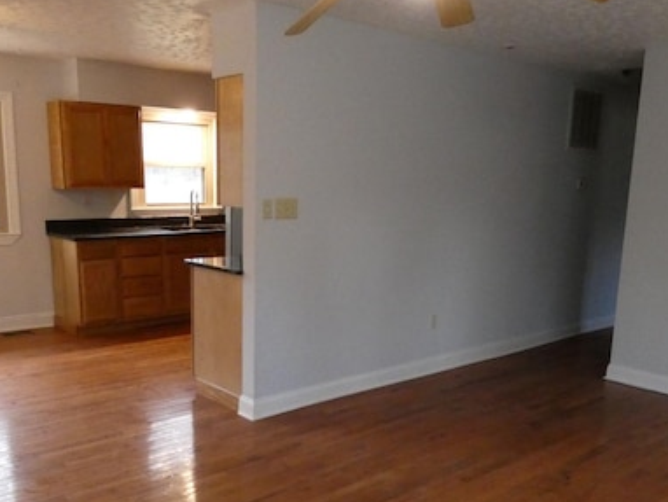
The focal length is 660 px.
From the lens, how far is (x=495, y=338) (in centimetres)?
542

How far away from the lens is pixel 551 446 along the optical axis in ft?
11.7

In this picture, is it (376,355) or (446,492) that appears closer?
(446,492)

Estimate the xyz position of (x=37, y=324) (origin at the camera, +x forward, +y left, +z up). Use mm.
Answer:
(6009, 2738, -683)

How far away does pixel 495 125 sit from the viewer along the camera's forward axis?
5.11 m

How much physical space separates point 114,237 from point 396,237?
2.67 m

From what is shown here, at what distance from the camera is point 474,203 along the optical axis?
5043mm

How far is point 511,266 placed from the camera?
5.42 metres

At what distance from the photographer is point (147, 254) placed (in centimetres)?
602

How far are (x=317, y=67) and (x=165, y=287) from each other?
3.00 meters

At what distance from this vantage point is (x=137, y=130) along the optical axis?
616 centimetres

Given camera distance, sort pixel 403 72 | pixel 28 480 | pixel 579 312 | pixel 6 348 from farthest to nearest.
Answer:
1. pixel 579 312
2. pixel 6 348
3. pixel 403 72
4. pixel 28 480

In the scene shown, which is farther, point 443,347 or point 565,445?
point 443,347

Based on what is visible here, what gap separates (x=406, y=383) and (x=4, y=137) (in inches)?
156

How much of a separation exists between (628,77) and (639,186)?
67.5 inches

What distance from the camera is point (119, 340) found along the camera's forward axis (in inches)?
224

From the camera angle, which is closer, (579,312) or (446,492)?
(446,492)

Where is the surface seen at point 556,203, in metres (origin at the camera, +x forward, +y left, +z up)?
(5.75, -1.89, 0.38)

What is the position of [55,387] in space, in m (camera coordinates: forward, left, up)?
(4.34, 1.88, -0.92)

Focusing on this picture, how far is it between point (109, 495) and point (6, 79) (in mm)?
4137

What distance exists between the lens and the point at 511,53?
4.96 metres

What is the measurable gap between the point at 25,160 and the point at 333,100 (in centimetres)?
321

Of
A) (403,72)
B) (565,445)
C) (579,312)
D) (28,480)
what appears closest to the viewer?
(28,480)
